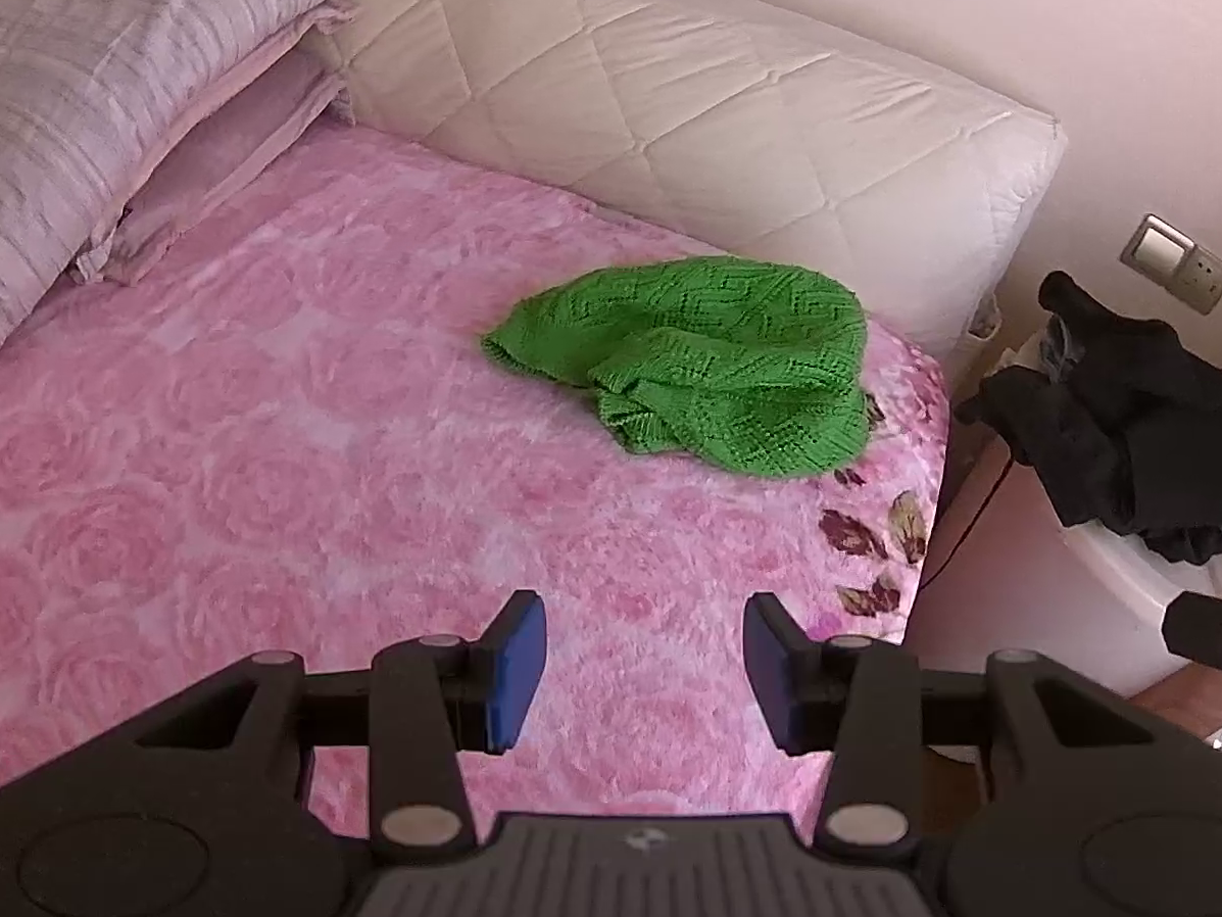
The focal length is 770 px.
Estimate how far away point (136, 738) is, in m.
0.067
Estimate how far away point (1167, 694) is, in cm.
85.7
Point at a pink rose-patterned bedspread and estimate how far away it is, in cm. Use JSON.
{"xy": [277, 442], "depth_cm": 58.4}
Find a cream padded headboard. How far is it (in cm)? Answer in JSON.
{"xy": [730, 119], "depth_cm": 76.2}
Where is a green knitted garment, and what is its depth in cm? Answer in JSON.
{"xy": [730, 359], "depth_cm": 62.5}
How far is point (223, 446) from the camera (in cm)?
57.0
